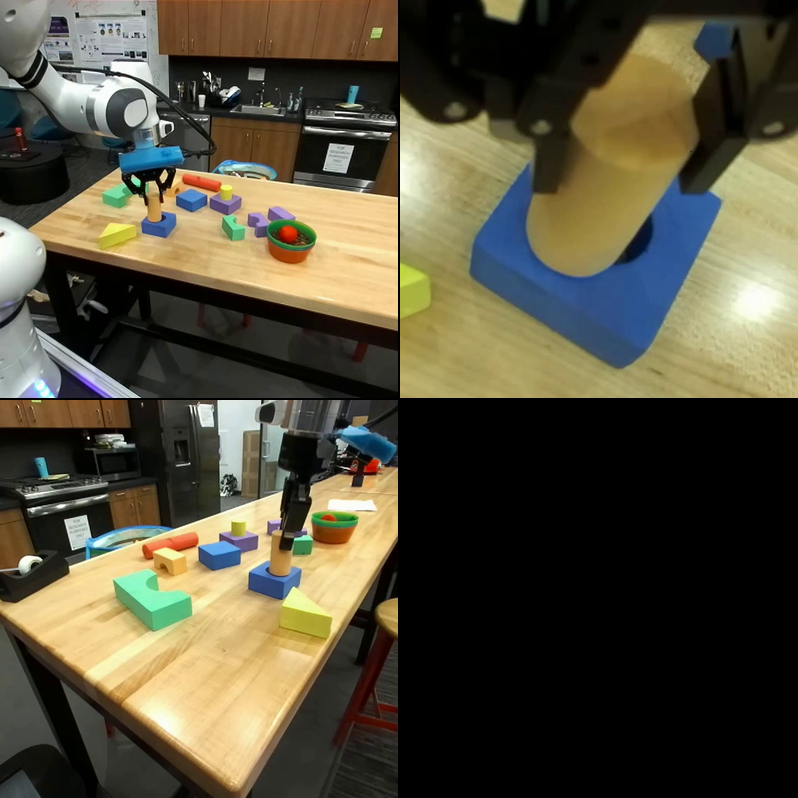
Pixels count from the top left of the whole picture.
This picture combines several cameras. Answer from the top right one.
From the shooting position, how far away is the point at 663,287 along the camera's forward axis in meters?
0.215

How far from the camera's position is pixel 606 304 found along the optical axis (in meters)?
0.206

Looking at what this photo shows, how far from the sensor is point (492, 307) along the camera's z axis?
233mm

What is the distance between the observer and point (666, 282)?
21.5 cm

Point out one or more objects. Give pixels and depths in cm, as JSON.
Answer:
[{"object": "blue square block", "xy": [604, 305], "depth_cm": 20.6}]

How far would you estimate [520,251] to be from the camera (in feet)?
0.680
